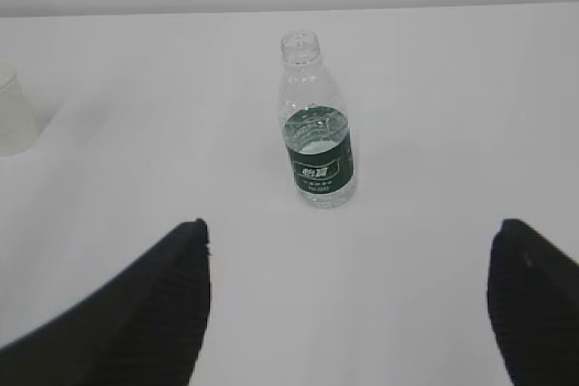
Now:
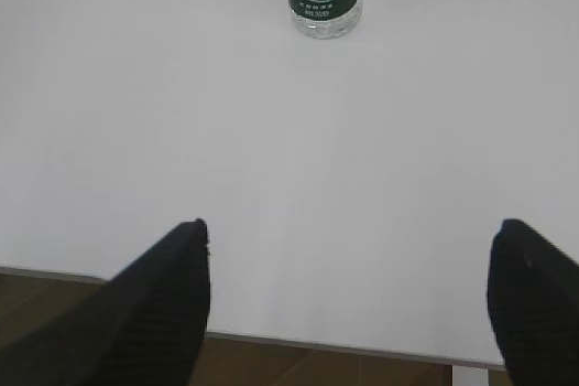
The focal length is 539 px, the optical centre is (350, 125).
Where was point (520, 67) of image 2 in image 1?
hidden
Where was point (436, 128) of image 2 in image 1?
[430, 287]
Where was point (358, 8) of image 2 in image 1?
[354, 181]
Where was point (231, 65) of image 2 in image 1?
[246, 238]
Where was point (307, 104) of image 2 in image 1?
[314, 270]
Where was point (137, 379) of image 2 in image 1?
on the gripper
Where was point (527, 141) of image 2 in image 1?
hidden
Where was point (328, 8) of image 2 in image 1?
[328, 184]
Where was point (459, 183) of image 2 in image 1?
[455, 341]
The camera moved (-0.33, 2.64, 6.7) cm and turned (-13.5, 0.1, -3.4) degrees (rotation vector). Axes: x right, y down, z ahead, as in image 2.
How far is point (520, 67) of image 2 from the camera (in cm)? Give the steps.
In image 1: hidden, so can't triangulate
Depth ≈ 41.6 cm
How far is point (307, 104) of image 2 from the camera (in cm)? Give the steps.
In image 1: (314, 270)
Lens distortion: small
With the camera's turn undone = (314, 270) rotated by (13.5, -0.1, 3.4) degrees = (310, 137)
Shift in y = 137 − 104 = 33 px
Pixels from centre = 137 − 125 = 12 px
Depth = (focal length × move down − pixels from centre × move ahead) ÷ shift = (539 × 2.64 − 12 × 6.7) ÷ 33 = (1422.96 − 80.4) ÷ 33 = 1342.56 ÷ 33 = 40.7 cm
